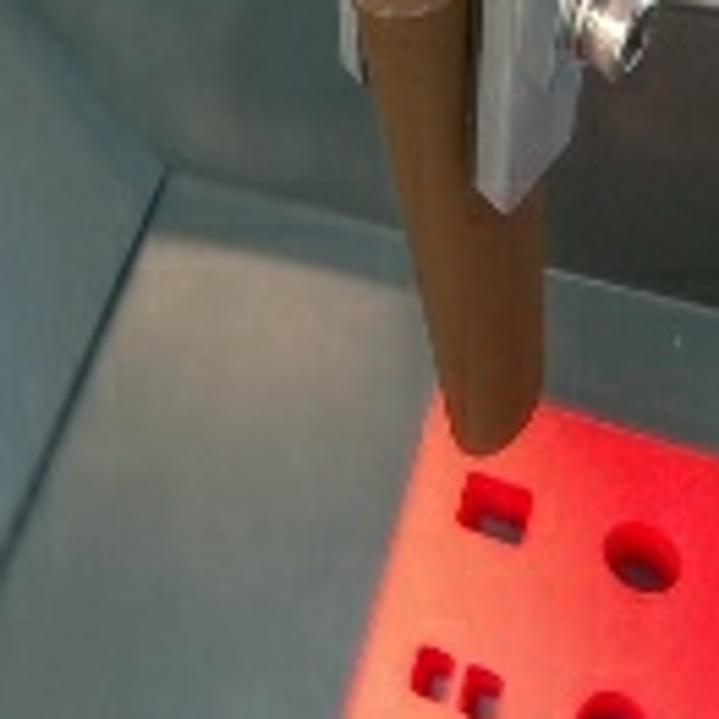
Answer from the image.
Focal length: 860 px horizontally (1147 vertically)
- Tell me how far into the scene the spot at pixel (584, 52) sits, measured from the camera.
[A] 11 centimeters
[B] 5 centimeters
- A
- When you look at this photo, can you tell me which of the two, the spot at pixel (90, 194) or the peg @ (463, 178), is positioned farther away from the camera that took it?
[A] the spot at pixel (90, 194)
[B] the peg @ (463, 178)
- A
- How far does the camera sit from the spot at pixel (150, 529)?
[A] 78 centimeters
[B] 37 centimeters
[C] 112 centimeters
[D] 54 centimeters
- D
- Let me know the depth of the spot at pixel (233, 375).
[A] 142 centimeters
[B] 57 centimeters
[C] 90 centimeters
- B
